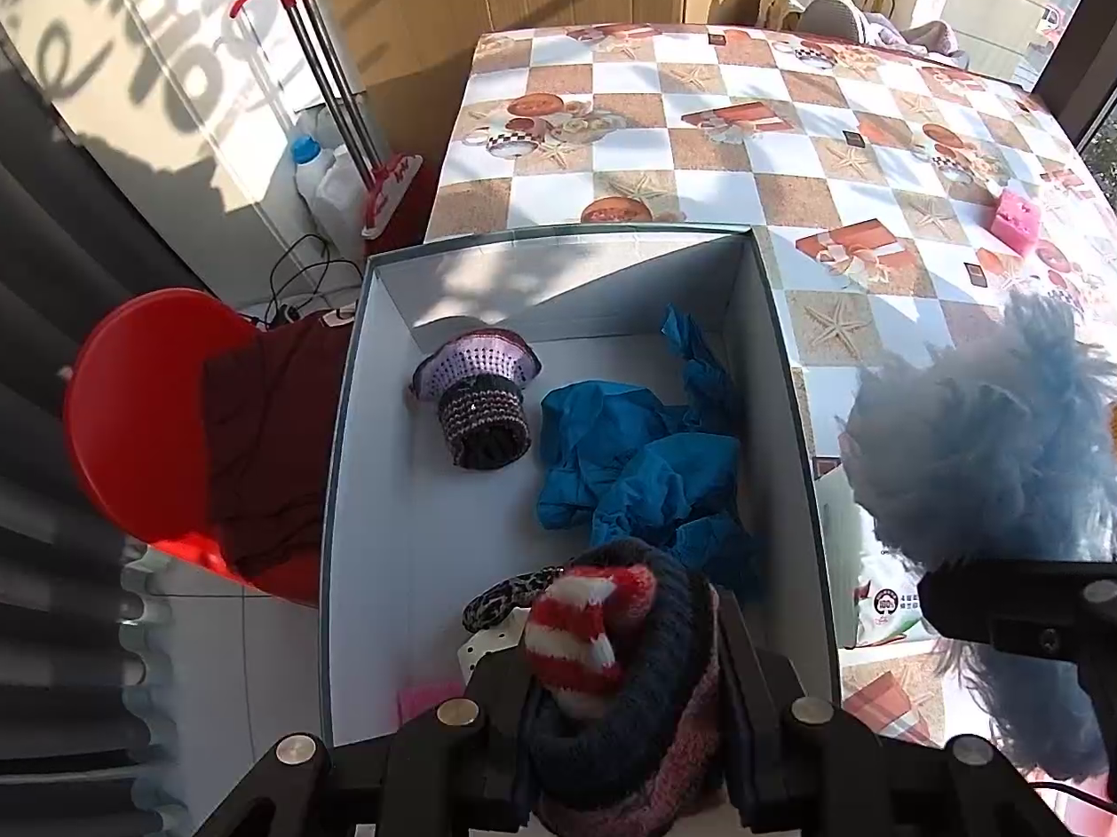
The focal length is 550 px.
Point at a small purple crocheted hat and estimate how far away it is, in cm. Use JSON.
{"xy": [478, 408], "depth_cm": 26.9}
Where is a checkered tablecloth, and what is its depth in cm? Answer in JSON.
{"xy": [735, 133], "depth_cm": 41.3}
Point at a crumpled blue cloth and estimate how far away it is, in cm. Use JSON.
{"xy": [646, 470], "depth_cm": 25.3}
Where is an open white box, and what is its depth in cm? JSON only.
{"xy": [353, 488], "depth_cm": 22.7}
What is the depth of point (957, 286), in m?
0.368
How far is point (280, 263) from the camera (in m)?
0.910
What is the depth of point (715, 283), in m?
0.297
